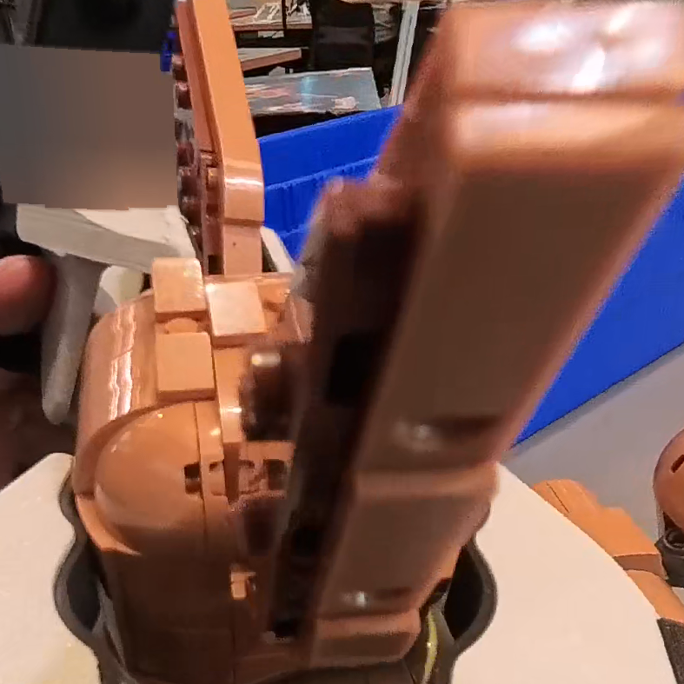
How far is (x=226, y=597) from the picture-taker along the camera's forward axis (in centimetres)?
9.7

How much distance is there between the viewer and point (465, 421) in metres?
0.065

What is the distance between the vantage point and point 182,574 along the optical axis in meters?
0.094

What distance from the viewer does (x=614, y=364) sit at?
35.4 centimetres

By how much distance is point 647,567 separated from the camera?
15.1 cm

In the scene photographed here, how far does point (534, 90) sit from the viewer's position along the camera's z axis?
0.050m

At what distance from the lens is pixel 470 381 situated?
0.062 meters
